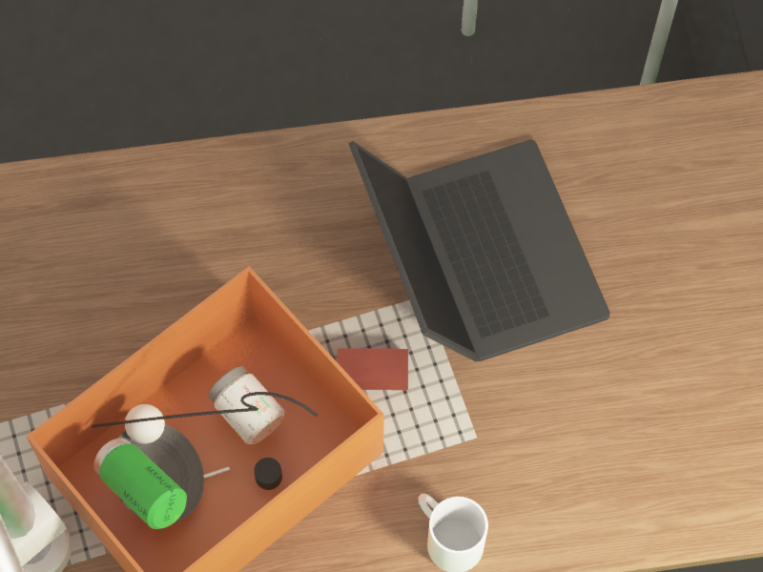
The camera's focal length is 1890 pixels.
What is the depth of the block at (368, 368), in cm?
282.0
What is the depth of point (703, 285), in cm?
291.4
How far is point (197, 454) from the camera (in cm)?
278.1
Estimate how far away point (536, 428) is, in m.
2.819
